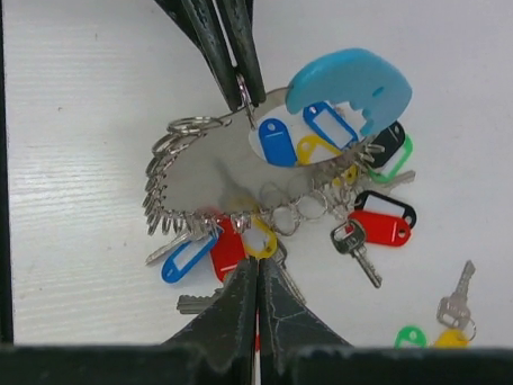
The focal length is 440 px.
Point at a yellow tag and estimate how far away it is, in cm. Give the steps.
Position in the image: (258, 238)
Opposite edges: (246, 230), (272, 254)
Apparent size = sqrt((272 - 246)^2 + (254 - 230)^2) = 35 px
Actual size: about 2.4 cm
Distance from the camera = focal length * actual size / apparent size = 440 * 2.4 / 35 = 30.2 cm
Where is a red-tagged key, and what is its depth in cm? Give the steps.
Position in the image: (388, 231)
Opposite edges: (376, 244), (381, 214)
Apparent size = sqrt((381 - 376)^2 + (244 - 214)^2) = 30 px
Actual size: about 2.2 cm
Distance from the camera = focal length * actual size / apparent size = 440 * 2.2 / 30 = 32.3 cm
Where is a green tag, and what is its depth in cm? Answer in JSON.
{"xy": [411, 336], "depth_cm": 30.9}
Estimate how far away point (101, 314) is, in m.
0.27
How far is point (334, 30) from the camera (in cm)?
34.0
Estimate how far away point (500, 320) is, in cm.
32.6
